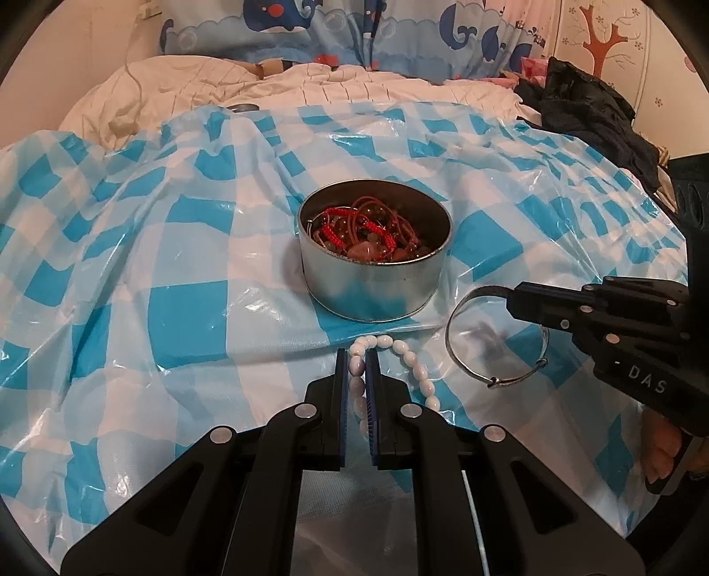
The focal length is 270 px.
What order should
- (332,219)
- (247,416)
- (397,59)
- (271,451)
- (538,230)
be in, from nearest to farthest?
(271,451)
(247,416)
(332,219)
(538,230)
(397,59)

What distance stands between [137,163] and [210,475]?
0.496 metres

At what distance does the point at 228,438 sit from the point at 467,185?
0.868 ft

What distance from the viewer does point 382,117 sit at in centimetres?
37.3

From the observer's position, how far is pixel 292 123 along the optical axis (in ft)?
1.371

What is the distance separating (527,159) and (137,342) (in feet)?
1.508

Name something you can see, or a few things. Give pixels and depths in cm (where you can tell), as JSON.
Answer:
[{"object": "bangle", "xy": [461, 354]}, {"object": "plastic sheet", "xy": [155, 310], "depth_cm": 13.9}, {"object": "white bead bracelet", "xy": [416, 367]}, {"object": "round metal tin", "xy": [375, 283], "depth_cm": 14.2}]

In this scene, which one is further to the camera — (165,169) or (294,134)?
(294,134)

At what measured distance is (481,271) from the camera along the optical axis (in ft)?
0.576

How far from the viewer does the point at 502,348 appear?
6.19 inches

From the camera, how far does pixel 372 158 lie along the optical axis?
0.303m

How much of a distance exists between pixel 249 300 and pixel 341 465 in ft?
0.369

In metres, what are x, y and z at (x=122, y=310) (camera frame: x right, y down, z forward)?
(-0.160, 0.015, 0.141)

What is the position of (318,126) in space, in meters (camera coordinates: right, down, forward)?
(-0.059, -0.282, 0.415)

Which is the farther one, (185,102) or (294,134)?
(185,102)

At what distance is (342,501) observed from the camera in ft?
0.310

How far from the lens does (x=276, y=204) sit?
0.229 meters

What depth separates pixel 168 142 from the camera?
31.5cm
